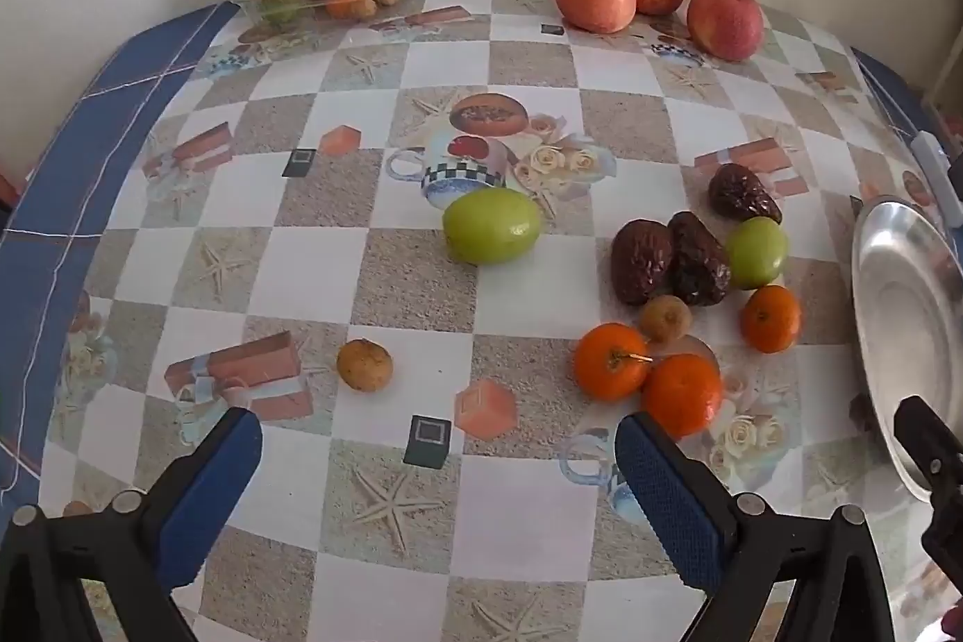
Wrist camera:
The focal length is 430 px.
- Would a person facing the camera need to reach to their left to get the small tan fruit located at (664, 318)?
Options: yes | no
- yes
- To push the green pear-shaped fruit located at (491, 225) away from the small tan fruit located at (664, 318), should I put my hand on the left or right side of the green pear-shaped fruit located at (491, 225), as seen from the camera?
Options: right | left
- right
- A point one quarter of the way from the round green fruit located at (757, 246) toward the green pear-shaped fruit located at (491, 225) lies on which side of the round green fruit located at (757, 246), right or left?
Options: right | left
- left
